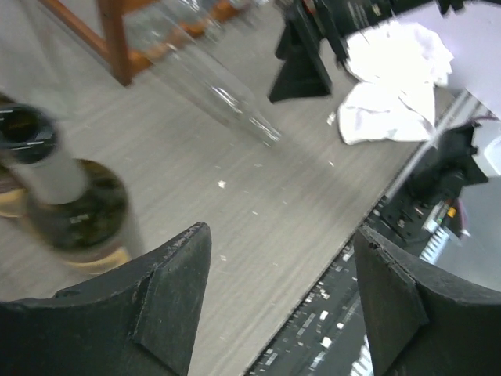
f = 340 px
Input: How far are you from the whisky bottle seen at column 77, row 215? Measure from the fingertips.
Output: 15.7 centimeters
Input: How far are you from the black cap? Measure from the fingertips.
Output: 13.0 centimeters
